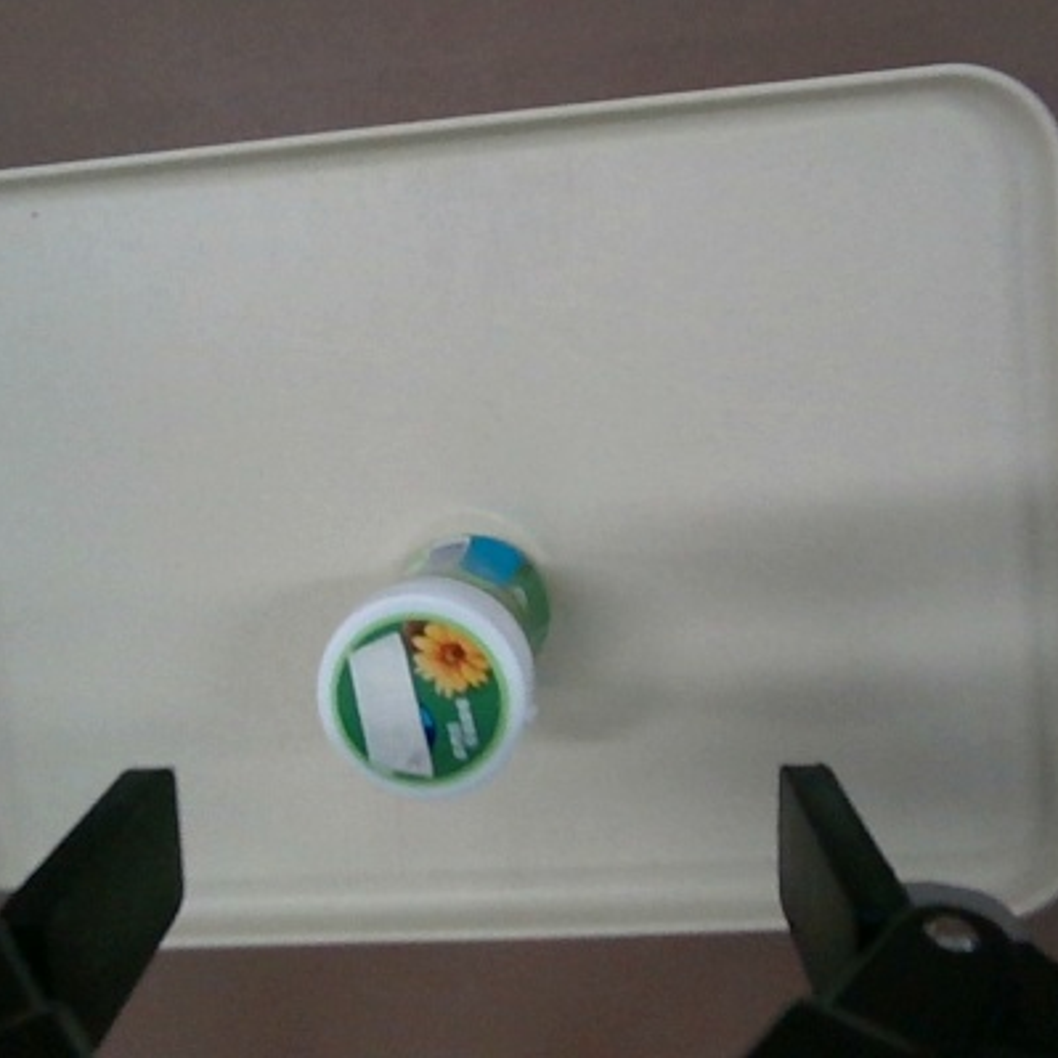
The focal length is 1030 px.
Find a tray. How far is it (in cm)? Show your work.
Location: (802, 343)
Endpoints: (462, 119), (514, 937)
Span in the image = √((514 - 462)² + (937 - 119)²) = 820 px
Actual span ≈ 27.6 cm
Depth = focal length · actual span / span in the image = 1030 · 27.6 / 820 = 34.7 cm
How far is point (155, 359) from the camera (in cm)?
34.2
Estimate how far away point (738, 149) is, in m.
0.32
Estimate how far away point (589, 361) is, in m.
0.33
